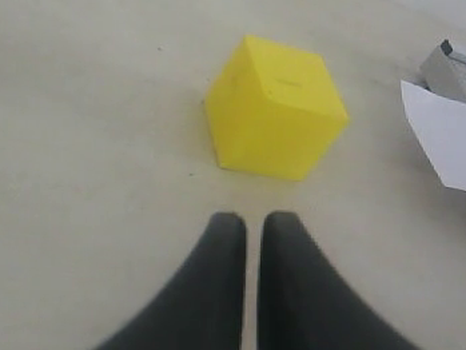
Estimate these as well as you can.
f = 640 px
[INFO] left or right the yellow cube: Right
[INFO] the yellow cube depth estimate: 36 cm
